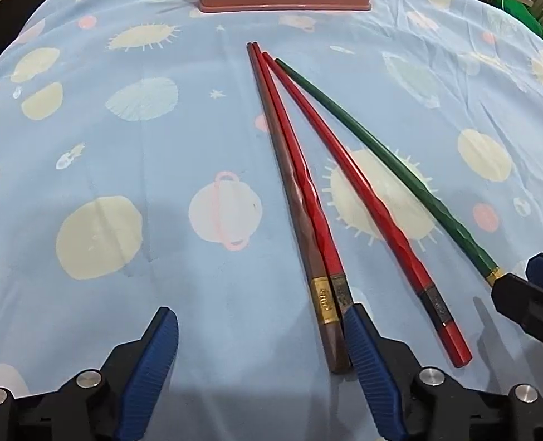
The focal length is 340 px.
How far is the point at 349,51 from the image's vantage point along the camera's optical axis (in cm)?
25.2

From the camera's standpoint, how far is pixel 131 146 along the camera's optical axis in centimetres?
18.1

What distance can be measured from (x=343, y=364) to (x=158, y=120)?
0.167m

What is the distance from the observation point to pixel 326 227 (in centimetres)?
15.6

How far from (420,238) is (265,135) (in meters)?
0.101

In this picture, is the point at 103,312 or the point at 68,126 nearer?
the point at 103,312

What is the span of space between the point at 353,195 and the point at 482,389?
0.115 meters

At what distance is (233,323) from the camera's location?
132 mm

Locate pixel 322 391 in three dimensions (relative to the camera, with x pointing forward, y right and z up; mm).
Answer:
(118, 20, -65)

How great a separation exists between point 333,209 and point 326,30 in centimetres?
19.1

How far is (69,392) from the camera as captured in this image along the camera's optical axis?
0.215 feet

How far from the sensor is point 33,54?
0.242 metres

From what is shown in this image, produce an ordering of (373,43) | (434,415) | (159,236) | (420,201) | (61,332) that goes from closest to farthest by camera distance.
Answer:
(434,415), (61,332), (159,236), (420,201), (373,43)

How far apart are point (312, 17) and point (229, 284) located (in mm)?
263

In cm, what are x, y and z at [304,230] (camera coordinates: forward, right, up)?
(15.5, 1.5, -0.5)

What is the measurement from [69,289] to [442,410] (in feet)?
0.485

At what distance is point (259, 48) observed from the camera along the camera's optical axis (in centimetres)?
24.1

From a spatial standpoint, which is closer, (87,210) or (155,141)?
(87,210)

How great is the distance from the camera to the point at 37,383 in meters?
0.105

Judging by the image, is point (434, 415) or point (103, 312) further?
point (103, 312)

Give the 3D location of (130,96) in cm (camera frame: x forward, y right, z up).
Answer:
(20.4, -9.4, 8.3)

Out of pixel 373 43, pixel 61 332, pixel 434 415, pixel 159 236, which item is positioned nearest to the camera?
pixel 434 415

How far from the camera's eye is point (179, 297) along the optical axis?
137 millimetres
